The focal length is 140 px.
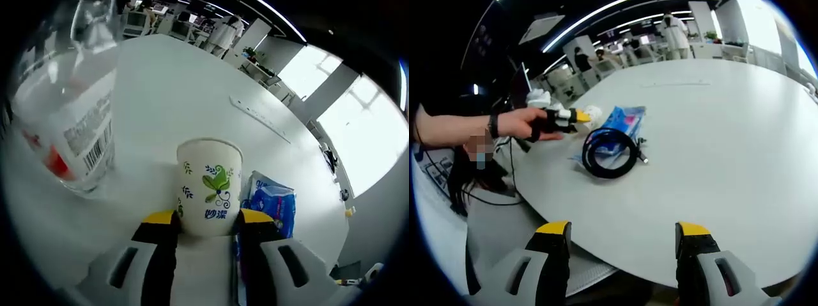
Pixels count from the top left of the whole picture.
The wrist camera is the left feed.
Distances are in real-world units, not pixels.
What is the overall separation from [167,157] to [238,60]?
3.246m

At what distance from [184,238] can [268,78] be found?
3.628 metres

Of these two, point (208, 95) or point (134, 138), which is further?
point (208, 95)

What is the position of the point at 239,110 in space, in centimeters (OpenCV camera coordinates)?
(8.4, -11.1, 34.4)

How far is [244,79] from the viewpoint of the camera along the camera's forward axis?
0.642 metres

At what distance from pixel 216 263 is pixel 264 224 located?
0.272ft

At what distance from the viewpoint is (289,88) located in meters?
3.053

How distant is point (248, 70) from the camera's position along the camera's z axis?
149.33 inches

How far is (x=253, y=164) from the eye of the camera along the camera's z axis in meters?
0.240

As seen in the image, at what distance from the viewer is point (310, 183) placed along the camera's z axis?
36.8 centimetres

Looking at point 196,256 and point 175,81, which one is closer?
point 196,256

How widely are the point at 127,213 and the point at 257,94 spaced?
2.222 ft

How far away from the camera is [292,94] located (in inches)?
116.79

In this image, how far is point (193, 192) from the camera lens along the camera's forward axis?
0.322ft

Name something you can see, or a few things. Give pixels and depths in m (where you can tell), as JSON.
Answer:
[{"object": "paper cup", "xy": [209, 189], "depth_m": 0.097}, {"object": "blue packet", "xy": [275, 204], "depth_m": 0.161}, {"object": "clear plastic bottle", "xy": [70, 121]}]

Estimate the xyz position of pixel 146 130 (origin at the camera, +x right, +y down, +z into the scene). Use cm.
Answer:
(-8.2, -2.9, 16.5)

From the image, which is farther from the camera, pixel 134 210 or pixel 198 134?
pixel 198 134

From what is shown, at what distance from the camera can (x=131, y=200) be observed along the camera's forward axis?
110 millimetres
